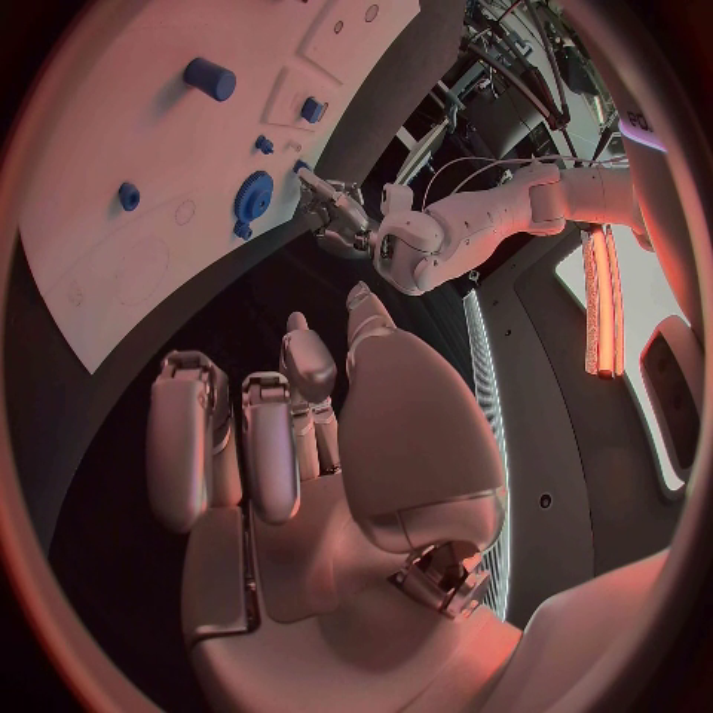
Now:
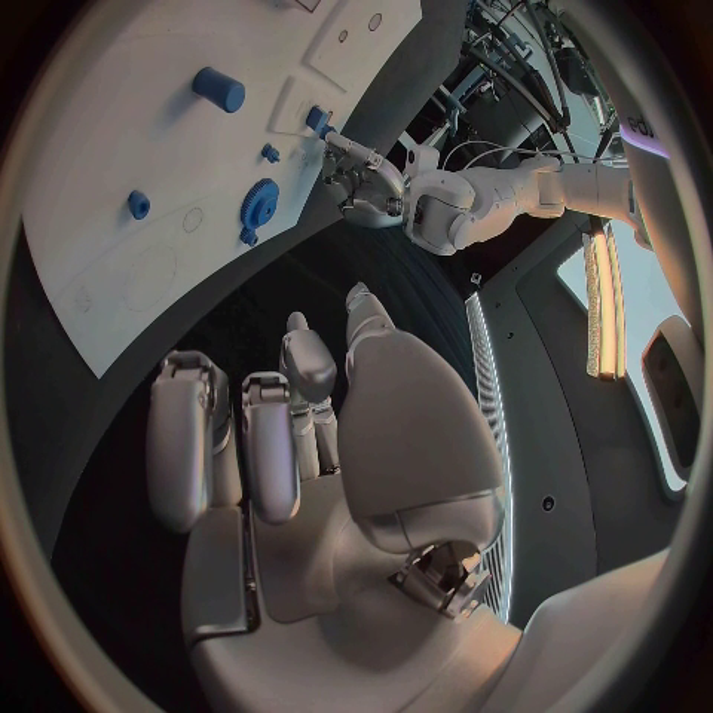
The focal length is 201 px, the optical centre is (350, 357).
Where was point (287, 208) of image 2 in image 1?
[281, 202]
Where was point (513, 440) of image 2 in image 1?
[510, 438]
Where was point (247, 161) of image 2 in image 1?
[240, 152]
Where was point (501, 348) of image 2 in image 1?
[498, 346]
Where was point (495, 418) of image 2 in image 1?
[492, 413]
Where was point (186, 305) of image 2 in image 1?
[179, 299]
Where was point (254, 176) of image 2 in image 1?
[248, 167]
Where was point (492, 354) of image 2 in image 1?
[489, 350]
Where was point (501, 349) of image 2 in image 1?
[498, 347]
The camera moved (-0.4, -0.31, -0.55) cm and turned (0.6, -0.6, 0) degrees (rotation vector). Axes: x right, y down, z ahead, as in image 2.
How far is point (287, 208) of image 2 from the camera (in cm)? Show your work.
Match in image 1: (281, 202)
Lens distortion: too large to triangulate
Estimated depth ≈ 31.6 cm
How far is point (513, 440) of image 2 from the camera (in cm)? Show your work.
Match in image 1: (510, 438)
Lens distortion: too large to triangulate
Estimated depth ≈ 120.0 cm
